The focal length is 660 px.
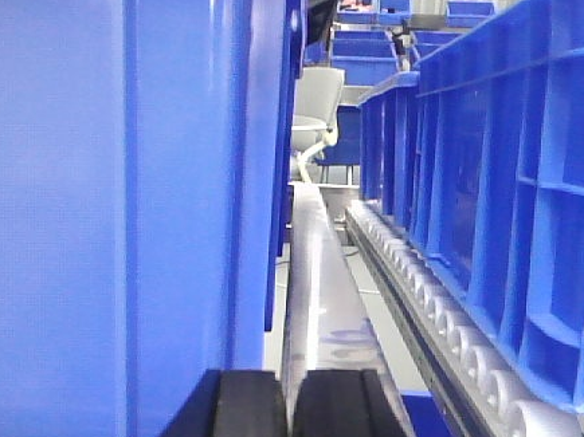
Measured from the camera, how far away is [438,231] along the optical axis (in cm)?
50.5

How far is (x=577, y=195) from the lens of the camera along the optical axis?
25.7cm

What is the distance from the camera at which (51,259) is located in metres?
0.200

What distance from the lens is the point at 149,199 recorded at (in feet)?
0.659

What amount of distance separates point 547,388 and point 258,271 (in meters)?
0.128

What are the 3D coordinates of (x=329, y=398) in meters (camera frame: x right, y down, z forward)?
(0.005, 0.026, 0.096)

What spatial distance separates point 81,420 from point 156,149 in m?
0.091

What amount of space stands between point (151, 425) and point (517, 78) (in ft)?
0.726

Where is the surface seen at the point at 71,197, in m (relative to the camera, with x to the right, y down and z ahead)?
(-0.066, -0.006, 0.196)

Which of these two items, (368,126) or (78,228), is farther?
(368,126)

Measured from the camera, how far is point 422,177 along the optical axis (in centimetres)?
54.5

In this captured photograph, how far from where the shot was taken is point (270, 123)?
0.716ft

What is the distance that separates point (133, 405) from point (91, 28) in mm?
116

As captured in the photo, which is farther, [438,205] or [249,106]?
[438,205]

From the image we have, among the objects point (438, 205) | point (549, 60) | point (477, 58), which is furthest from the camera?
point (438, 205)

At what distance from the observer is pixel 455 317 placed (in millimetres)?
408

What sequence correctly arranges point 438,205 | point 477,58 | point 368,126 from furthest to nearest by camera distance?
point 368,126 > point 438,205 > point 477,58

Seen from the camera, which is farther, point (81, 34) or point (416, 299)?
point (416, 299)

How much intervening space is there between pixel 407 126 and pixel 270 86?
1.338 feet

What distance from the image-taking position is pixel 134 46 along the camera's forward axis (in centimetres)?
18.9

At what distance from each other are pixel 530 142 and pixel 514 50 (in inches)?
2.36

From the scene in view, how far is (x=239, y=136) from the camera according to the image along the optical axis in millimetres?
214

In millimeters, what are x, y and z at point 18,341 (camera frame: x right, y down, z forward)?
(-86, 39, 207)
